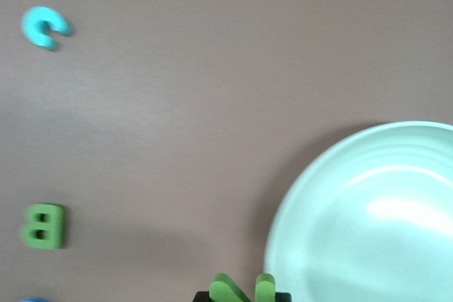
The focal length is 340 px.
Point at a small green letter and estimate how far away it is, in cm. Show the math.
Position in the image: (42, 232)
Edge pixels: (41, 248), (44, 203)
Size in the image = √((44 − 41)² + (248 − 203)²) = 45 px
True size ≈ 3.1 cm
Distance from the camera = focal length × true size / size in the image = 340 × 3.1 / 45 = 23.4 cm
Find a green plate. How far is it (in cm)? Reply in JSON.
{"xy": [402, 245], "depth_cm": 24.6}
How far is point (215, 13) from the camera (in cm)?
23.2
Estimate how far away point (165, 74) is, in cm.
23.3
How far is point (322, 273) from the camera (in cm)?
24.2
